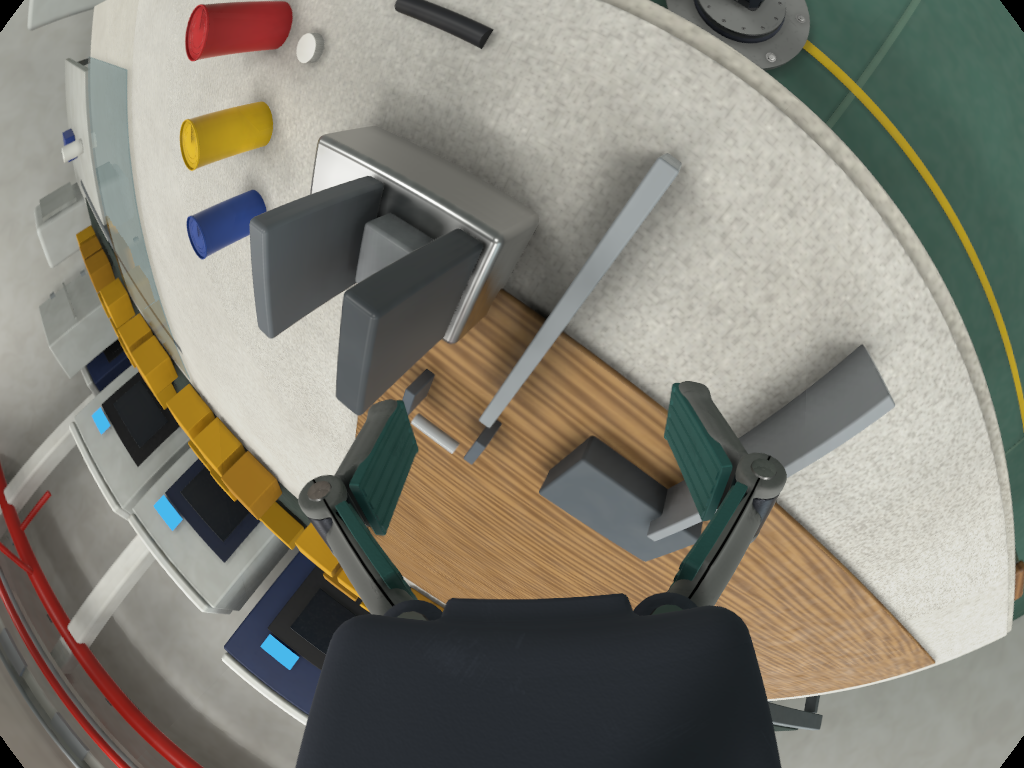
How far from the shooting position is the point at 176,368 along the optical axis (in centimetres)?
158.7

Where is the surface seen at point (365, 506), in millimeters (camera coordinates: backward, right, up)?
(-101, -43, -36)

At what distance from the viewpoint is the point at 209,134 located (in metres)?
0.255

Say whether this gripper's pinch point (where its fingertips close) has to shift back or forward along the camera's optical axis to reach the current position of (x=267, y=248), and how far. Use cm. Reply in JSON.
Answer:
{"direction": "forward", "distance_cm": 4.5}

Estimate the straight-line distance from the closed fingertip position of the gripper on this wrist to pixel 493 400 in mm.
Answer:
203

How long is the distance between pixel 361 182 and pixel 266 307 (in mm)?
113

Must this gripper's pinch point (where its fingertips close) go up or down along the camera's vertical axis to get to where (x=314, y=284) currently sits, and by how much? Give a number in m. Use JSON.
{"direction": "up", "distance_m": 0.088}

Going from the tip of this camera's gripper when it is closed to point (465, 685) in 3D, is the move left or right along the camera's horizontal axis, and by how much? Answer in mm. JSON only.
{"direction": "left", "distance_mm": 16}

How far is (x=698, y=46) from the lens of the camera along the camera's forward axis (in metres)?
0.157

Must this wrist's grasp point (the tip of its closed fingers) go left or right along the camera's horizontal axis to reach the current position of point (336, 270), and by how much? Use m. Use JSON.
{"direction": "left", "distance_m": 0.148}

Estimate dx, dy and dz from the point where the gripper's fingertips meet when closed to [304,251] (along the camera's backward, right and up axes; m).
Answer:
(-0.079, -0.149, 0.101)

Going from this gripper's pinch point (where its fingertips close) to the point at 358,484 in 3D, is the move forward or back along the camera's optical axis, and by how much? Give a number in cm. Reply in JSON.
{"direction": "back", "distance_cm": 3.9}

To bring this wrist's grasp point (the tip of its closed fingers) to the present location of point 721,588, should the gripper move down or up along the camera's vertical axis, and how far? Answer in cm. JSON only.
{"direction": "down", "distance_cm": 3.4}

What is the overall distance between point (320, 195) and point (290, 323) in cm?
10.1

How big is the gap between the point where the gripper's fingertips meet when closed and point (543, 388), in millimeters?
248

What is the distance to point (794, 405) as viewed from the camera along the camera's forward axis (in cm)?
26.4

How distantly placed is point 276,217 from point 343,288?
0.377ft

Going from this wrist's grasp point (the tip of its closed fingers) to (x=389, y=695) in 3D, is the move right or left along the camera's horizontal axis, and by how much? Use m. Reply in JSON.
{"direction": "left", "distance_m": 0.027}

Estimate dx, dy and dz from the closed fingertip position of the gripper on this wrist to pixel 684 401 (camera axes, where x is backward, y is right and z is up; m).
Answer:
(0.021, 0.047, 0.007)

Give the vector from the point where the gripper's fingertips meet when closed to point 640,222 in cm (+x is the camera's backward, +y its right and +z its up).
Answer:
(-5.5, 6.3, 10.4)
